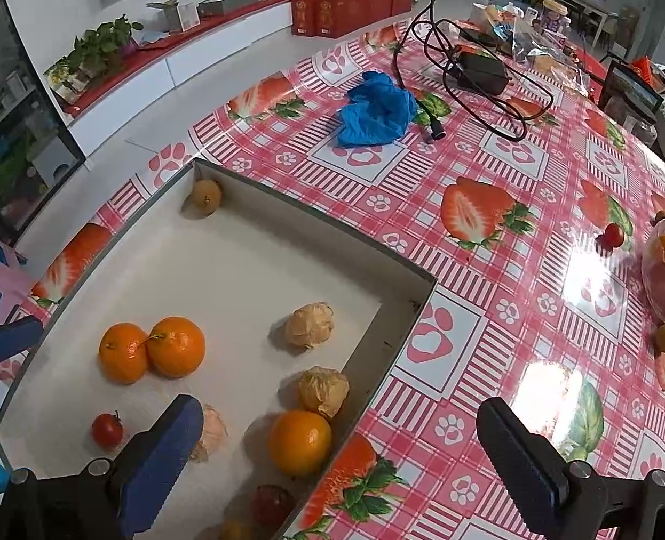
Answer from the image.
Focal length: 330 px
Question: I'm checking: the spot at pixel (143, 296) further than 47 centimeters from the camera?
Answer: no

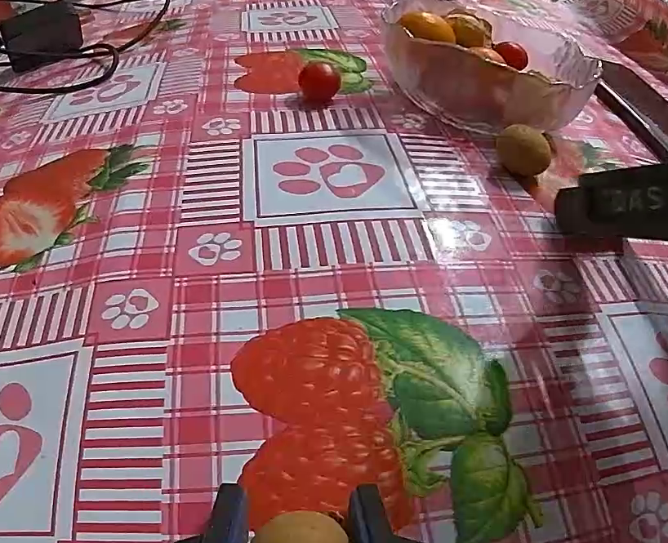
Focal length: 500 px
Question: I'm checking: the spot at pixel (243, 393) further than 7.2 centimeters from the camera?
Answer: yes

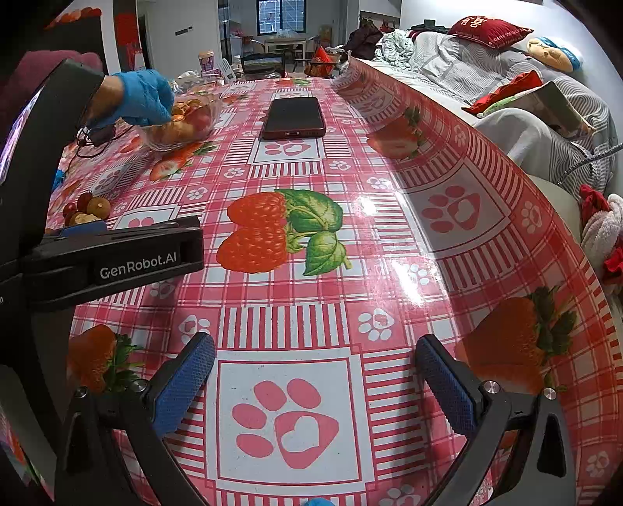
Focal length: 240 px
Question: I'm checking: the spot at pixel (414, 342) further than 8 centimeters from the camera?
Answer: yes

